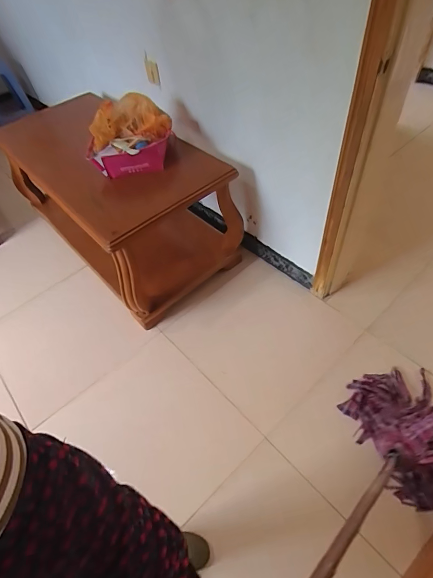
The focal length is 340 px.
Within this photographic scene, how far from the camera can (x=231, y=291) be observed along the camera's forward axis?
162.3cm

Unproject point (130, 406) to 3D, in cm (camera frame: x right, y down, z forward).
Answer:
(-31.1, 42.7, 124.3)

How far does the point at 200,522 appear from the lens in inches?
40.59

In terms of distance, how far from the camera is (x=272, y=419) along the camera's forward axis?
1.22 metres

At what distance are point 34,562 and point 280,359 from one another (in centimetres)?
122.9

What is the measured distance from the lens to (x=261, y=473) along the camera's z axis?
1.10m

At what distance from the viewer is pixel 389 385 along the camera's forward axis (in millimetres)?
1235

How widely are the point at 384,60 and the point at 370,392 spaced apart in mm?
1013

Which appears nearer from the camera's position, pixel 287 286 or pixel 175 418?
pixel 175 418

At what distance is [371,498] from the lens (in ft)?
2.52

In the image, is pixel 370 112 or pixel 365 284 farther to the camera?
pixel 365 284

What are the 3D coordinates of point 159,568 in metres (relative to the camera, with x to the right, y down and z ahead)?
(-0.052, 0.255, 0.312)

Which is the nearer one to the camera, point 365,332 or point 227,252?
point 365,332

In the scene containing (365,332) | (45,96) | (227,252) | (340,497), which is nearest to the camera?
(340,497)

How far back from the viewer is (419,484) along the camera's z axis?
1019mm

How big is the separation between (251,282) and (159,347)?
535 millimetres

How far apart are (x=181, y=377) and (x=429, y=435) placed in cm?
85.2

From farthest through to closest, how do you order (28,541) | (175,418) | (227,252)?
(227,252) → (175,418) → (28,541)

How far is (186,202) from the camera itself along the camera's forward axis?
49.76 inches

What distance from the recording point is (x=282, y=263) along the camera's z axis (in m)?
1.59

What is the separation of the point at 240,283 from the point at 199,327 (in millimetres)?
310

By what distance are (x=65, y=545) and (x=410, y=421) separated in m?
1.16

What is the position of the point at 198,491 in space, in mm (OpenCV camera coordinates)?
(-58, 636, 1076)
